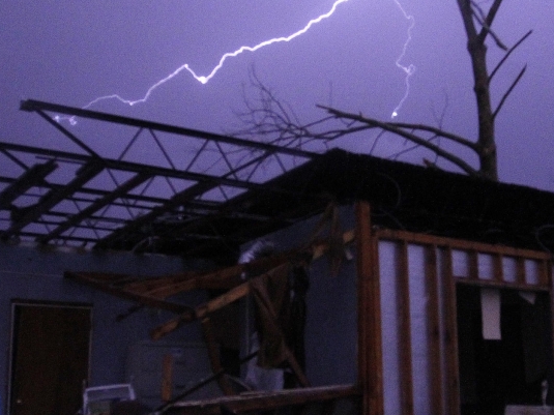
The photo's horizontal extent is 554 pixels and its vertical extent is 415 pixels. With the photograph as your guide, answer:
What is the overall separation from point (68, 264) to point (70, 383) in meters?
1.99

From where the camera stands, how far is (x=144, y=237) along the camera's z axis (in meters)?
14.1

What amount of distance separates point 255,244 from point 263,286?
6.23 ft

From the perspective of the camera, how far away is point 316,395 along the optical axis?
9.55 meters

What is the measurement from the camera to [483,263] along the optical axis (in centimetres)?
1131

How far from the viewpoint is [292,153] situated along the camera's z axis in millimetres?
10052

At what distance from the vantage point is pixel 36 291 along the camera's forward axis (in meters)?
13.4

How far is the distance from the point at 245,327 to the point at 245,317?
174 mm

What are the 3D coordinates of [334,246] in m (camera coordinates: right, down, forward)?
(0.78, 0.53, 10.66)

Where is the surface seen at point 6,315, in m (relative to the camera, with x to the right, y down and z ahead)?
(-4.27, 1.73, 13.13)

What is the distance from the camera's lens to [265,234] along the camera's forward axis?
1334 cm

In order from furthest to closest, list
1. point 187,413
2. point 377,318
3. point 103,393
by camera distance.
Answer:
point 103,393
point 377,318
point 187,413

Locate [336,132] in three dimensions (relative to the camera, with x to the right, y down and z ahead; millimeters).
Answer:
(1437, -1791, 19331)

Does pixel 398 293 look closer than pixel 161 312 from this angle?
Yes

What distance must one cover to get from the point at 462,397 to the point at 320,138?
7425 millimetres

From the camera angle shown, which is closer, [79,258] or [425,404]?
[425,404]

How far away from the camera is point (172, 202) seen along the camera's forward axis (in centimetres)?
1149

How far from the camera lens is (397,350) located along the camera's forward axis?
1031 cm

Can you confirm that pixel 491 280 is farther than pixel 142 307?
No

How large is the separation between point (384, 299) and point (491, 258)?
2069 millimetres

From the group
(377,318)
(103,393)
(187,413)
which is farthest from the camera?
(103,393)

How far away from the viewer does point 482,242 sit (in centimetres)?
1158

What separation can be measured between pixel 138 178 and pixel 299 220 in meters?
2.99
